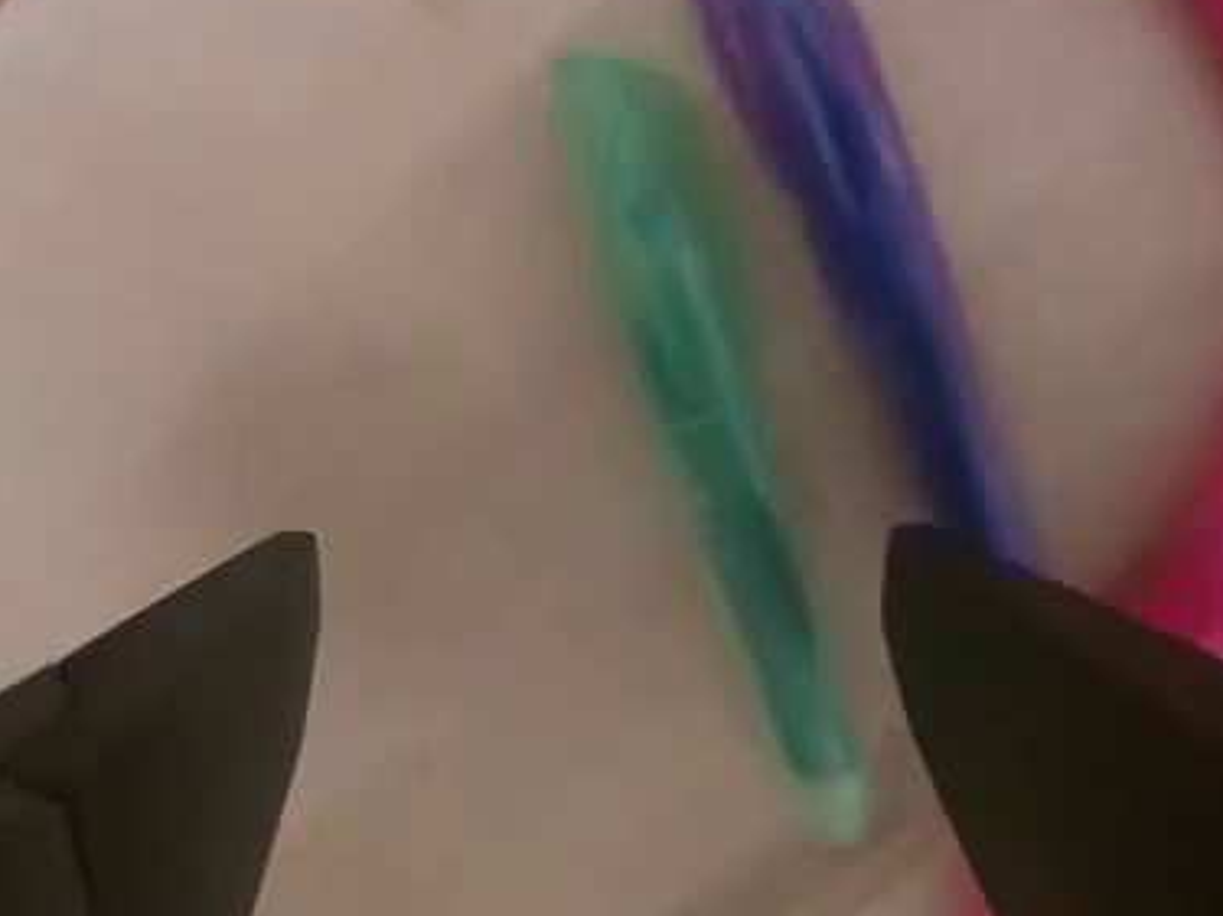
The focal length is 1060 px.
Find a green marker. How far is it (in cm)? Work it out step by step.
Pixel: (627, 109)
Opposite edges: (611, 61), (850, 840)
Size in pixels = sqrt((850 - 611)^2 + (840 - 61)^2) = 815 px
Physical size: about 9.2 cm
Depth = focal length * physical size / size in pixels = 1060 * 9.2 / 815 = 12.0 cm
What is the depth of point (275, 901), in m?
0.13
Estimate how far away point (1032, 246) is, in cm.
11.1
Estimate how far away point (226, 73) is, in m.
0.12
